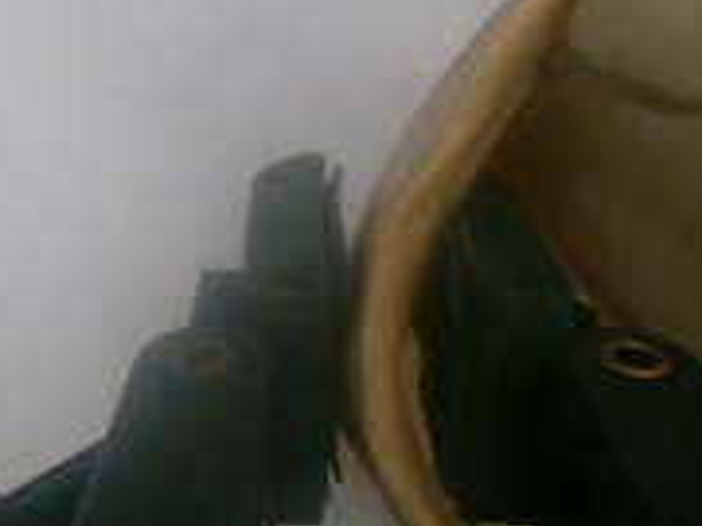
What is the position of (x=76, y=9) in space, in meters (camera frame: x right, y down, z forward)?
(-0.051, -0.047, 0.152)

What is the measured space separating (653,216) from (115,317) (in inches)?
3.54

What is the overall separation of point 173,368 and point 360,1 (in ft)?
0.338

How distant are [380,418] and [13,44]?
0.360 feet

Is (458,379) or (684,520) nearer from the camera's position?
(684,520)

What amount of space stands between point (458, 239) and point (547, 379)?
0.056 feet

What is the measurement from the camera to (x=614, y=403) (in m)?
0.067

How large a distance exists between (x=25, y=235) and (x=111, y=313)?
0.021m

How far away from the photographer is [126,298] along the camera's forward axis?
0.144m

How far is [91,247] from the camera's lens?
0.145 metres

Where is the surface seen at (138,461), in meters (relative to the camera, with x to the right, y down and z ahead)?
(-0.015, 0.014, 0.061)

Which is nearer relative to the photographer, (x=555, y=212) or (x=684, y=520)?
(x=684, y=520)

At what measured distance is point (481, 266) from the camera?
8.0 centimetres

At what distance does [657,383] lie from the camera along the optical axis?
70 mm

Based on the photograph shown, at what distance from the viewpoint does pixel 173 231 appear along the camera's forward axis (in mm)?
146

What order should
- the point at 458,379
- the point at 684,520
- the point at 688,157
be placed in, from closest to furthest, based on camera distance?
the point at 684,520 < the point at 458,379 < the point at 688,157

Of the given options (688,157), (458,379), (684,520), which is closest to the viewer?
(684,520)

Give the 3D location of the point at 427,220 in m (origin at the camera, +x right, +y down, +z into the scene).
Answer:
(0.007, -0.004, 0.086)

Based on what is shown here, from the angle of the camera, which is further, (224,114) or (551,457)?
(224,114)

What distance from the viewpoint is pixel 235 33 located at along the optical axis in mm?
153

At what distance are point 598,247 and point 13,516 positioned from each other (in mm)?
102

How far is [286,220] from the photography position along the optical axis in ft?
0.304

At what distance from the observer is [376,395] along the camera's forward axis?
0.268 ft
